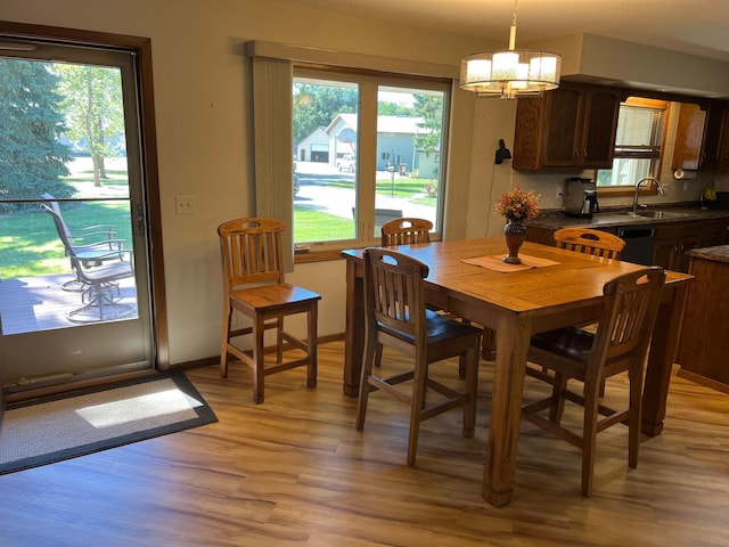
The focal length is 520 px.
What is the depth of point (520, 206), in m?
2.695
